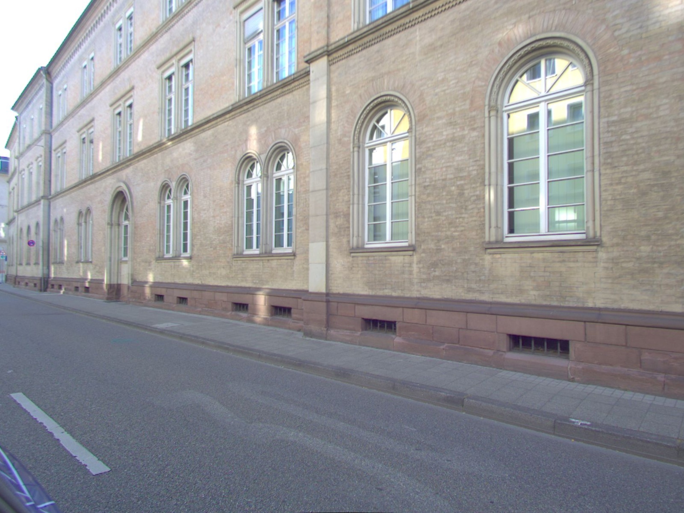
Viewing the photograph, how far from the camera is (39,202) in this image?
28.5 metres

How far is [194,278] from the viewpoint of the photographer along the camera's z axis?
1368 cm

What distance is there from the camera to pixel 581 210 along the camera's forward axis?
6.15m

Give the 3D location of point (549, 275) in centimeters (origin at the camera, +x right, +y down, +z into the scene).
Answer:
(284, 25, 578)

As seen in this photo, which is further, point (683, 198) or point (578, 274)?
point (578, 274)

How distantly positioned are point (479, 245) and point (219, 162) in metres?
8.85

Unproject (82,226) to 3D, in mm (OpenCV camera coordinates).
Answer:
(-14166, -1581, 23541)

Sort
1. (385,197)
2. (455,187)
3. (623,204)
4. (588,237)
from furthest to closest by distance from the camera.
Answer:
(385,197) > (455,187) > (588,237) > (623,204)

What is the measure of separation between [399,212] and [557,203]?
125 inches

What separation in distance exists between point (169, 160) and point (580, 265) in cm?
1387

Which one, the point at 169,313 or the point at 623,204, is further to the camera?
the point at 169,313

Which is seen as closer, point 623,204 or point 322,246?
point 623,204

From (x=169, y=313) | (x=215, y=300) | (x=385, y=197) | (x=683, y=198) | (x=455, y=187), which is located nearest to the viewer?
(x=683, y=198)

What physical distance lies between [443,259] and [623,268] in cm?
254

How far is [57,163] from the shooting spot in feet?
90.1

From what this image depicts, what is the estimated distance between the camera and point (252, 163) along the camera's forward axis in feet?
39.2

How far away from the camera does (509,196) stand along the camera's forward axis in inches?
252

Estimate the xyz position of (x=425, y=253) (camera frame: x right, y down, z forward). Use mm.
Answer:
(1416, -55, 7198)

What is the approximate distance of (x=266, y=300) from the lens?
10.7 metres

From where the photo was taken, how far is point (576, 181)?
618cm

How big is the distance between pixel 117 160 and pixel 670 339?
21266 mm

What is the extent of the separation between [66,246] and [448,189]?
2501 centimetres

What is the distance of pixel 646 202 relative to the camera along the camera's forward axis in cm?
501
